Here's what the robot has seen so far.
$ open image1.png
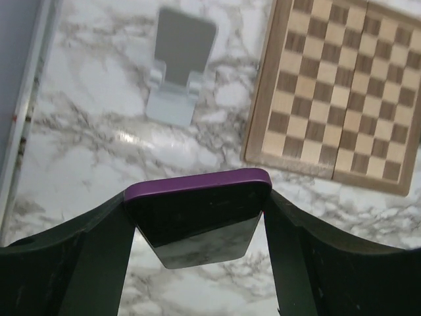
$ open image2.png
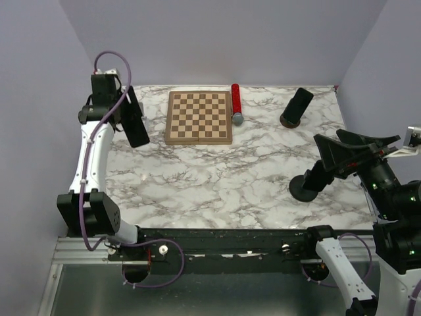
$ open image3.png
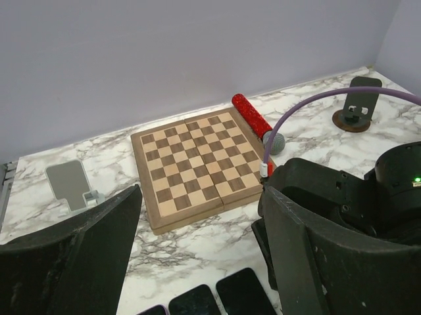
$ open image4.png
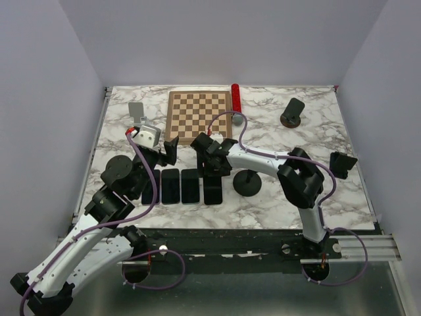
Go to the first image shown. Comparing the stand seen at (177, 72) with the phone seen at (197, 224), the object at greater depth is the stand.
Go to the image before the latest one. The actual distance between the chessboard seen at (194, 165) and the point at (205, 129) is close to 4.8in.
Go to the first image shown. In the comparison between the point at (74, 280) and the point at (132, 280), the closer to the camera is the point at (74, 280).
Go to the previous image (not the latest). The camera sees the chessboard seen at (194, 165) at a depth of 22.7in.
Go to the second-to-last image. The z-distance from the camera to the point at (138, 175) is 23.5in.
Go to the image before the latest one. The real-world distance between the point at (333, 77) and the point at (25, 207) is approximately 36.6in.
